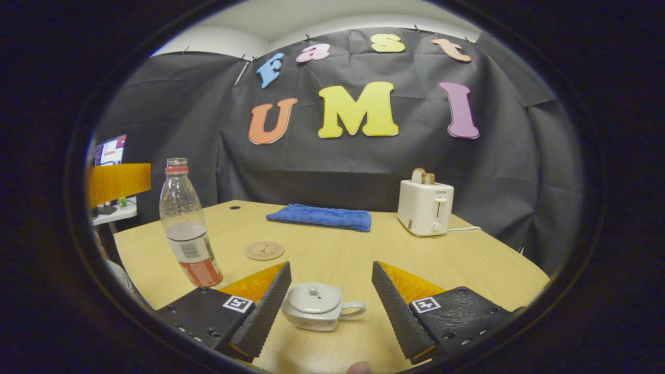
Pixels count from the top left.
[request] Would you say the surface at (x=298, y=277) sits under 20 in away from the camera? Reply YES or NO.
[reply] YES
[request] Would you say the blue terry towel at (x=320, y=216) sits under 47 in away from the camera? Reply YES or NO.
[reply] YES
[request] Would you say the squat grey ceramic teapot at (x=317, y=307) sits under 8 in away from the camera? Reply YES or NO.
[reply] YES
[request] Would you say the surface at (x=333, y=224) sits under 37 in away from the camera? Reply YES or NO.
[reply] YES
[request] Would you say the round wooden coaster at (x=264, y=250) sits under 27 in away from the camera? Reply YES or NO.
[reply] YES
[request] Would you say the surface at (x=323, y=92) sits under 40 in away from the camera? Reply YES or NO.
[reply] YES
